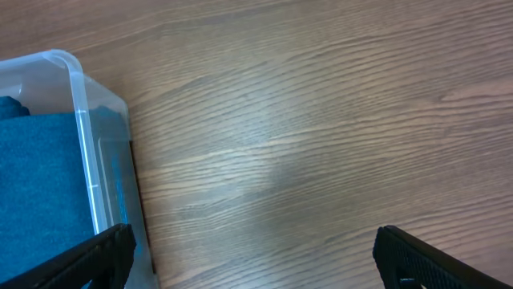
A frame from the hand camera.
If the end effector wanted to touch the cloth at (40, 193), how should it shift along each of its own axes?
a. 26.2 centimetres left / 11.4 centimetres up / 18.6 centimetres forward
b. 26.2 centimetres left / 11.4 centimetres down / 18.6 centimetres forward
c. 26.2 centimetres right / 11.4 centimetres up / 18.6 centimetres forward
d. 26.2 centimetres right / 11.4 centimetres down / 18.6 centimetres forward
b. 26.2 centimetres left / 11.4 centimetres down / 18.6 centimetres forward
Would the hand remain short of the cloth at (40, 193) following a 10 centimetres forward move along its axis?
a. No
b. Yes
b. Yes
